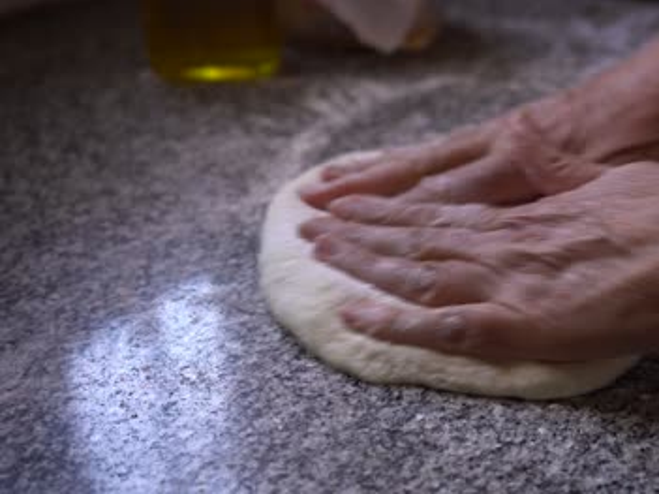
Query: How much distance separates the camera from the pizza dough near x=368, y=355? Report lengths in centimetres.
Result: 52.4 centimeters
